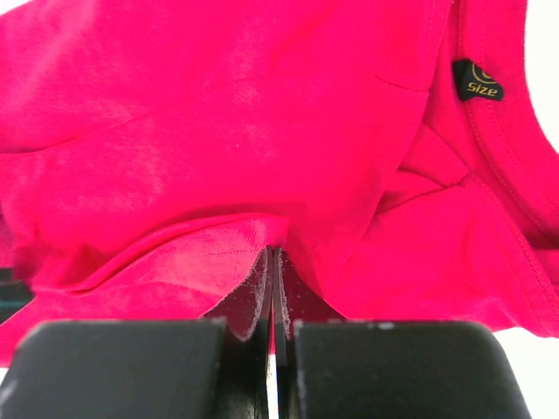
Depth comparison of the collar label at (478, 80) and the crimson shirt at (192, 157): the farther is the crimson shirt.
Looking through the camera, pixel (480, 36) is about 13.5 centimeters away.
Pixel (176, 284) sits 17.8 centimeters from the camera.
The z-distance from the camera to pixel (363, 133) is 14.5 centimeters.
